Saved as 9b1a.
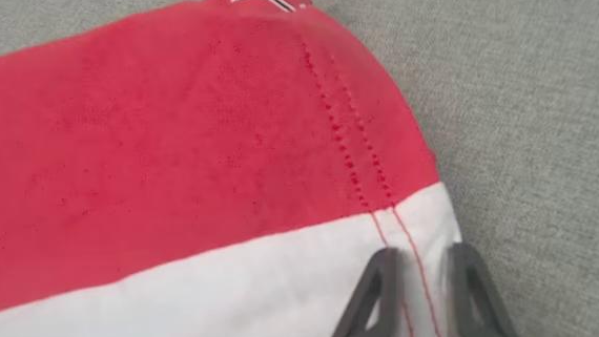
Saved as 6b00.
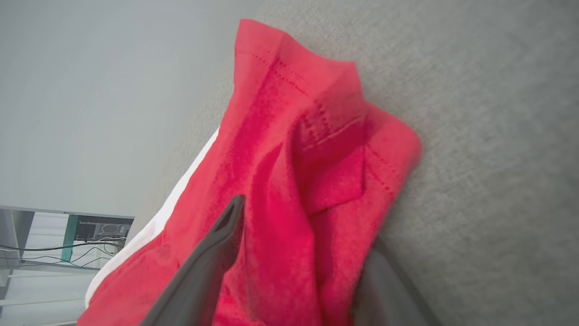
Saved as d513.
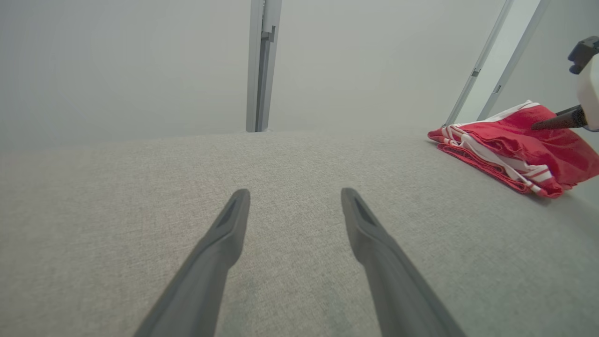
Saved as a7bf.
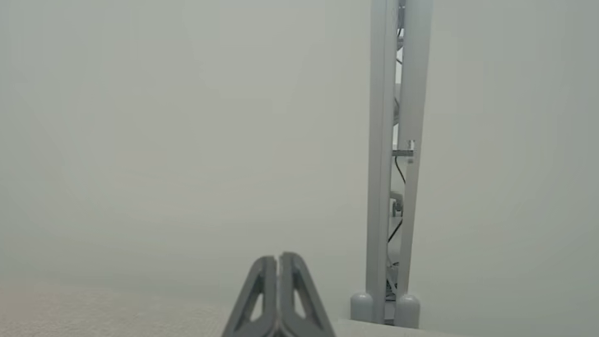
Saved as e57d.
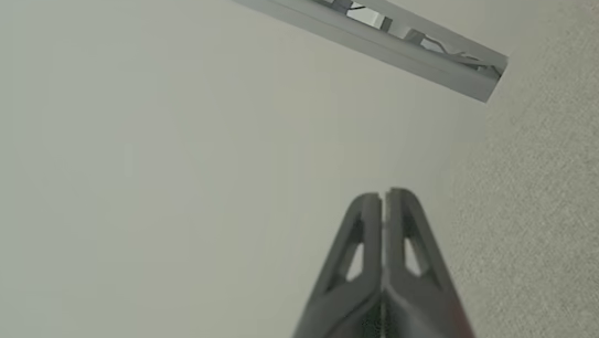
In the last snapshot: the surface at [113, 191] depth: 80.5 cm
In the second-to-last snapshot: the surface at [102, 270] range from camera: 77.4 cm
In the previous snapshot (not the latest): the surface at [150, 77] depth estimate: 68.2 cm
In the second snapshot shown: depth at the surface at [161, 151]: 68.0 cm
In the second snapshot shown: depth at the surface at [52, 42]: 40.5 cm
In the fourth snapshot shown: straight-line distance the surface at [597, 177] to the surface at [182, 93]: 61.2 cm
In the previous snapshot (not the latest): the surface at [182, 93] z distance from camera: 67.6 cm
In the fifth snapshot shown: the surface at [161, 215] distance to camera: 81.2 cm
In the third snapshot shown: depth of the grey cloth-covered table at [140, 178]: 19.8 cm
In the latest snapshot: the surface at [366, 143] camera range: 74.0 cm
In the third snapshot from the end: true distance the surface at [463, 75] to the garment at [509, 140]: 89.0 cm
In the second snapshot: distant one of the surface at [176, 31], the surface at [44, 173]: The surface at [44, 173]
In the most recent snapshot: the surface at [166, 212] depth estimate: 81.0 cm
